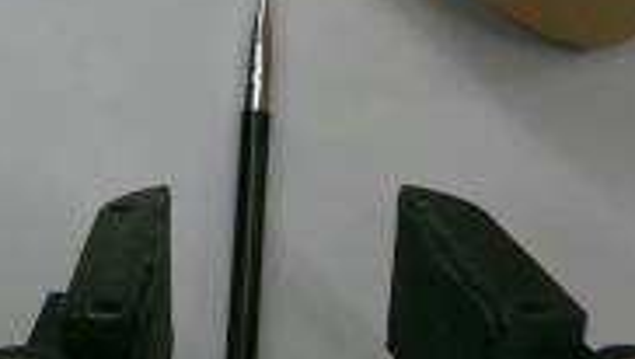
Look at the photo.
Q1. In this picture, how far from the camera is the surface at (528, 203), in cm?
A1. 15.7

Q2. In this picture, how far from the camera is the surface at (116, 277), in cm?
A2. 7.6

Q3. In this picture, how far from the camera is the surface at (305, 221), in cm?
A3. 15.0

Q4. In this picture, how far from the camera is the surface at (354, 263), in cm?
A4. 14.9

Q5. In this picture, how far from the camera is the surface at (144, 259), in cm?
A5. 8.1

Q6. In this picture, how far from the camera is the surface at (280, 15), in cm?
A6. 16.1

